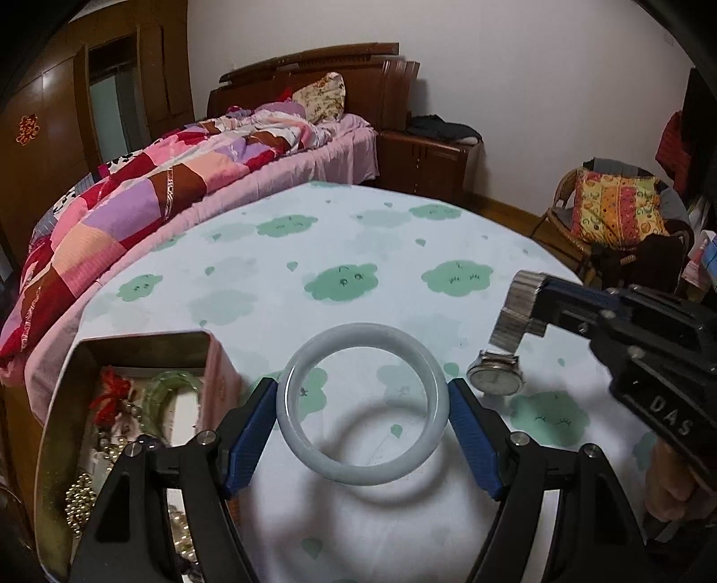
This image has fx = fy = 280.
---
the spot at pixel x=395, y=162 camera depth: 140.1 centimetres
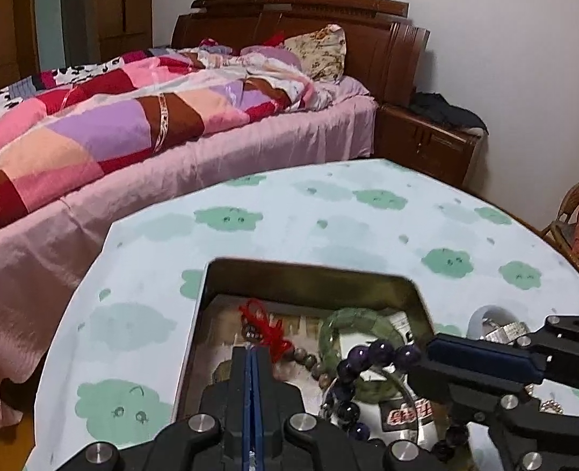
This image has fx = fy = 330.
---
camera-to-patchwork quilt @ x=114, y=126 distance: 71.6 centimetres
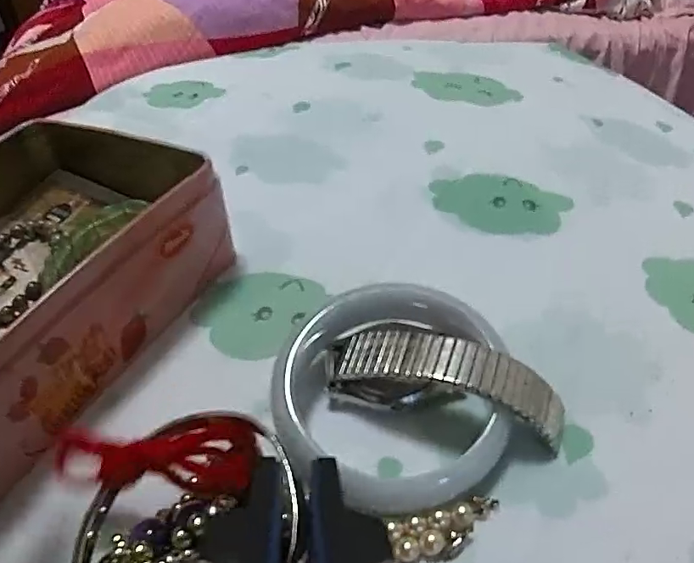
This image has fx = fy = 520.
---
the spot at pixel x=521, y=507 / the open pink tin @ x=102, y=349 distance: 14.3 centimetres
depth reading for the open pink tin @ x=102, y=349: 16.3 centimetres
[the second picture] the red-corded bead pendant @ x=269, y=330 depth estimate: 20.8 centimetres
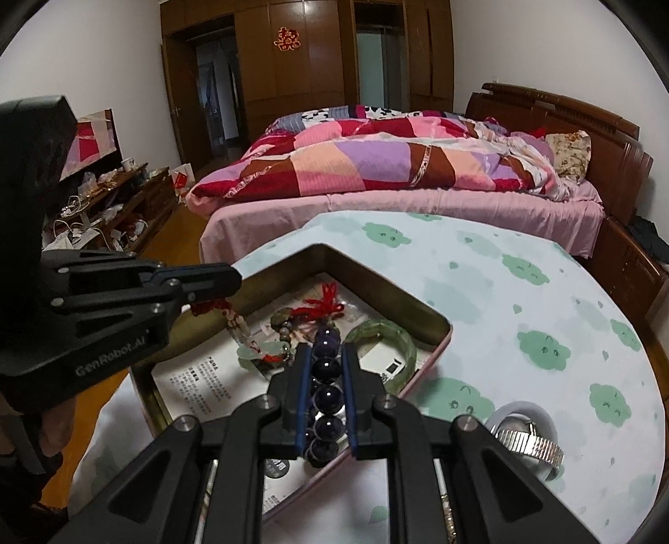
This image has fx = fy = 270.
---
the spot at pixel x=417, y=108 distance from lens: 272.9 centimetres
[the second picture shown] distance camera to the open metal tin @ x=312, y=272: 22.6 centimetres
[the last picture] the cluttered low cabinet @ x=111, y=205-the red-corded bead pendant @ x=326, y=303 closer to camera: the red-corded bead pendant
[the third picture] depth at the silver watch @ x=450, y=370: 14.4 centimetres
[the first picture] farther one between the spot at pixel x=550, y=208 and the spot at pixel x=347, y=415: the spot at pixel x=550, y=208
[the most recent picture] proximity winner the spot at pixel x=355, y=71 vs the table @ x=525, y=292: the table @ x=525, y=292
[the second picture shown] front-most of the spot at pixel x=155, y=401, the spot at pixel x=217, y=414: the spot at pixel x=217, y=414
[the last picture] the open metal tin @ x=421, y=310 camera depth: 19.1 centimetres
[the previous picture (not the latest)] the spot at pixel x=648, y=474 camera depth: 13.2 centimetres
